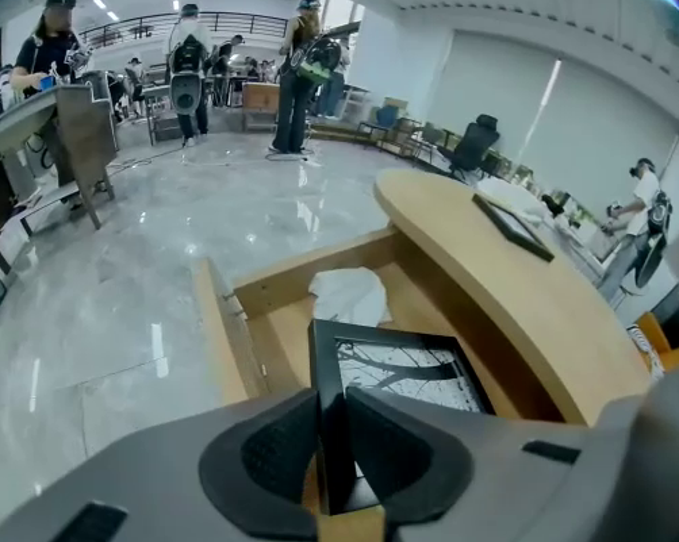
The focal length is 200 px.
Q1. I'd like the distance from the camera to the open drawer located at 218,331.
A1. 0.125 m

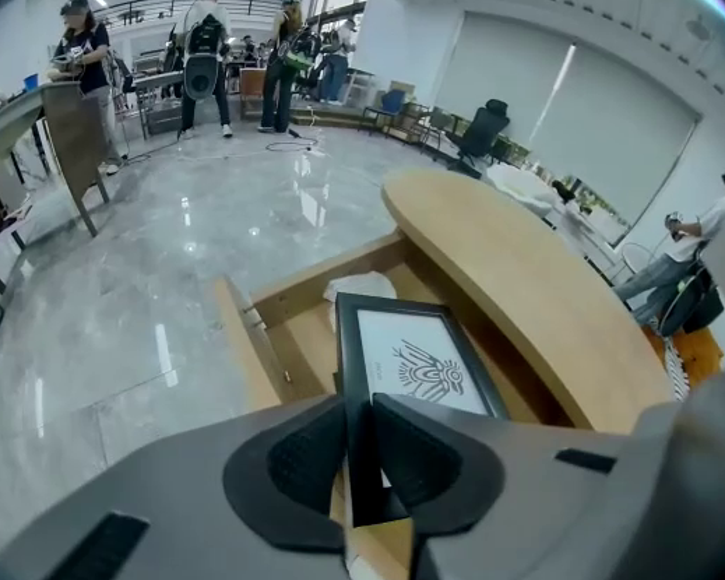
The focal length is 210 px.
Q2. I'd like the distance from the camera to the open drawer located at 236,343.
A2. 0.146 m

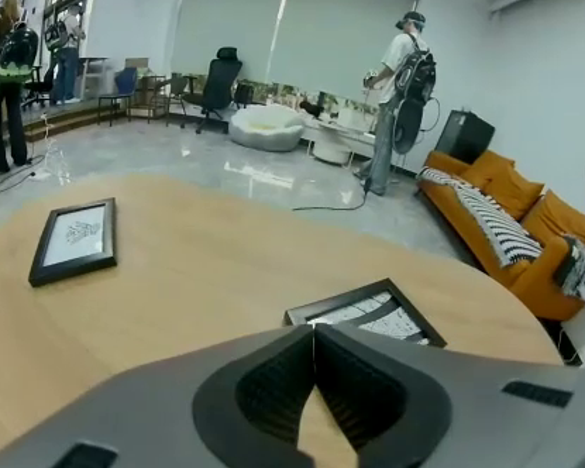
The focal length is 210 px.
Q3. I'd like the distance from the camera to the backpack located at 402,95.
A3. 1.313 m

